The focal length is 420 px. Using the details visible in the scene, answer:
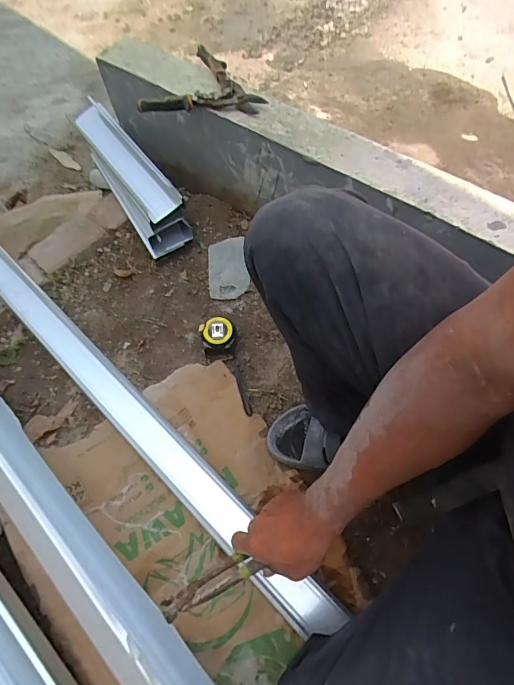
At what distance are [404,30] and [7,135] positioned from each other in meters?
1.502

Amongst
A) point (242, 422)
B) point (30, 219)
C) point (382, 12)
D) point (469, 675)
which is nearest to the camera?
point (469, 675)

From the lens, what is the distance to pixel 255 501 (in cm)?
69.1

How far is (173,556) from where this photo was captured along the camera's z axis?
0.667 meters

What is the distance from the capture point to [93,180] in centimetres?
137.9

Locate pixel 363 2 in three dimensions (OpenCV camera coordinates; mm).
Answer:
(437, -1399, 1716)

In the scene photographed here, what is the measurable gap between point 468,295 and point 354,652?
1.258ft

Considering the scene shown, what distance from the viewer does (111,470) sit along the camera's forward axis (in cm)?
72.3

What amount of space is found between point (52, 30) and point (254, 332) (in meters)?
1.965

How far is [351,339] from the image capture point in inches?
15.85

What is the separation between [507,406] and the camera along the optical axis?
32.0cm

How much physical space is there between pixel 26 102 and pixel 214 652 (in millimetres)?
1929

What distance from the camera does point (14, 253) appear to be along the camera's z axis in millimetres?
1211

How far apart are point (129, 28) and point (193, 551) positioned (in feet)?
7.044

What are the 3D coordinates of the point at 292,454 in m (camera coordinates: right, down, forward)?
(0.061, 0.191, 0.714)

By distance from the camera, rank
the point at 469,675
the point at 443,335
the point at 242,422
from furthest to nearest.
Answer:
the point at 242,422, the point at 469,675, the point at 443,335

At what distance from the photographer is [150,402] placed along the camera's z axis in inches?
30.34

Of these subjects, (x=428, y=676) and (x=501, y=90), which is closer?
(x=428, y=676)

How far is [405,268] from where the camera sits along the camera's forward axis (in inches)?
15.15

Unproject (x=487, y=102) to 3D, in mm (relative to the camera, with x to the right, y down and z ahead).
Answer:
(735, -764, 1330)

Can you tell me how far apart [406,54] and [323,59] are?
0.975 ft

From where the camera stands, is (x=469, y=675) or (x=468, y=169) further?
(x=468, y=169)

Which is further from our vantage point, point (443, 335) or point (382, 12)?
point (382, 12)
